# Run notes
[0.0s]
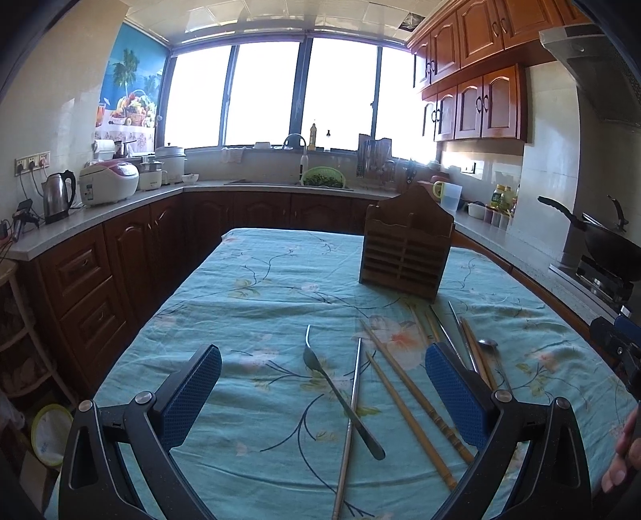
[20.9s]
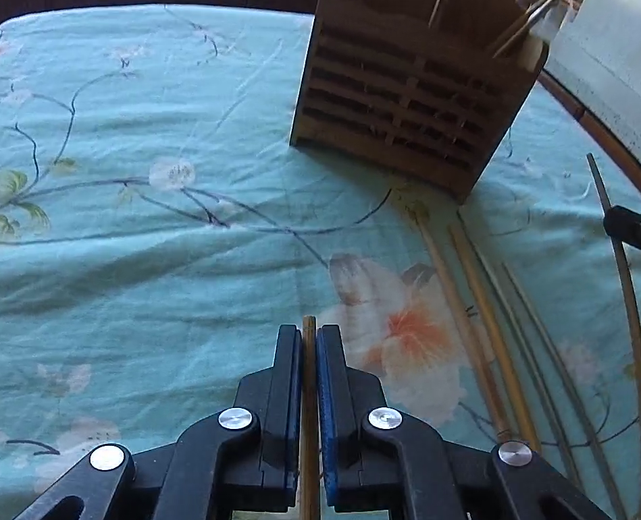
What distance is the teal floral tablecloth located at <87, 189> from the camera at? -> Roughly 238 mm from the viewpoint.
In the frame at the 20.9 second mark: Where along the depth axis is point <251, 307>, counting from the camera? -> I'd say 219 mm.
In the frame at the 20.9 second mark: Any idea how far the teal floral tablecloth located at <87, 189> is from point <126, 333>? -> They're about 109 mm apart.
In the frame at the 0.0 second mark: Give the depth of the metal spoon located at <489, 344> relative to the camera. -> I'd estimate 289 mm.
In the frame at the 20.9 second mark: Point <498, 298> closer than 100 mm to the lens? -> nope
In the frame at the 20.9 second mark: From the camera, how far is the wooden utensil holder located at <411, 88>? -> Roughly 266 mm.
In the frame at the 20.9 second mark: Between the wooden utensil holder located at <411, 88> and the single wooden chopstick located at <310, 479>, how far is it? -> Best guess: 248 mm.
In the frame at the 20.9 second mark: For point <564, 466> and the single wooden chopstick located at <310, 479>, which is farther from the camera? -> Point <564, 466> is farther.
